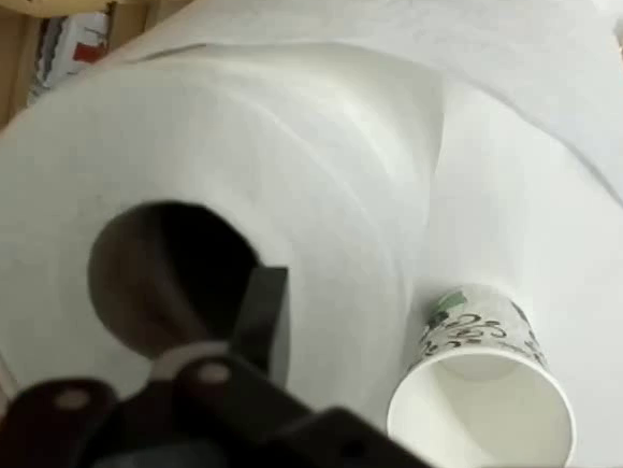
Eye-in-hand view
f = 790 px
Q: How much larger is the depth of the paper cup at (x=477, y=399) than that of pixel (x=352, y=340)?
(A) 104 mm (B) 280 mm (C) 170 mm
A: B
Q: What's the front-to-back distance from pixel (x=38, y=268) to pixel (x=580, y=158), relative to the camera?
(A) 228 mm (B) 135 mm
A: A
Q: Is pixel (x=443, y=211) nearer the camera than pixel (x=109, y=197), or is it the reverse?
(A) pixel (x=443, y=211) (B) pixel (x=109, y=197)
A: B
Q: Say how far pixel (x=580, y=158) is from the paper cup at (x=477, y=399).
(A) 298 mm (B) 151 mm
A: B
